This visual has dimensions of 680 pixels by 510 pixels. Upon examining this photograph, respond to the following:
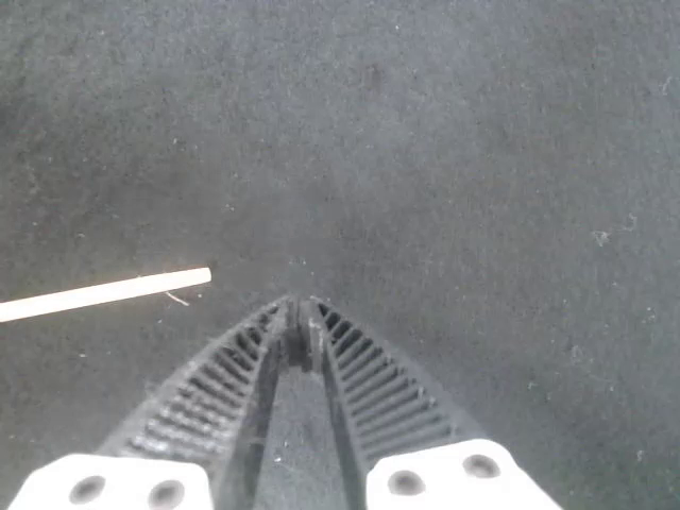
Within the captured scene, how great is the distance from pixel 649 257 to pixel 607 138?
3.9 cm

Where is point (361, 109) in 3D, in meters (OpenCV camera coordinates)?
(0.009, -0.044, 0.156)

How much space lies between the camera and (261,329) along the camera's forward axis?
4.75 inches

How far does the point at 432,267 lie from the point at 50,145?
13.0 centimetres

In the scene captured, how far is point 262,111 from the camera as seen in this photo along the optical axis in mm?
156

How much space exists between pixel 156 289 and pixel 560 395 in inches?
5.11

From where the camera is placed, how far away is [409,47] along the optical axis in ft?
0.513

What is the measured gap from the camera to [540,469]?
14.8 cm

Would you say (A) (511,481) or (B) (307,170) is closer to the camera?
(A) (511,481)

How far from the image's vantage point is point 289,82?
157 millimetres

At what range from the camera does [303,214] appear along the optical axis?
0.505ft

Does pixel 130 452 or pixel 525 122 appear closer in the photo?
pixel 130 452

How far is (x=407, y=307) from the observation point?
15.2 cm

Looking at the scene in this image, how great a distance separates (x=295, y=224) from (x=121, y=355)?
6.9cm

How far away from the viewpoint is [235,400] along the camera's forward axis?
95mm

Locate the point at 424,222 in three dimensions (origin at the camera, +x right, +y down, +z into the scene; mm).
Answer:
(29, -8, 153)

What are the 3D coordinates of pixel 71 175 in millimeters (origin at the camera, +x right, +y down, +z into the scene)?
(-85, -23, 157)

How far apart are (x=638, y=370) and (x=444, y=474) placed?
0.104 meters

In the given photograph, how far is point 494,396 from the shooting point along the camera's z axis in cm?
14.9

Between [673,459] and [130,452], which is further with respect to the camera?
[673,459]

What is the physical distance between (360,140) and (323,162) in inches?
0.54
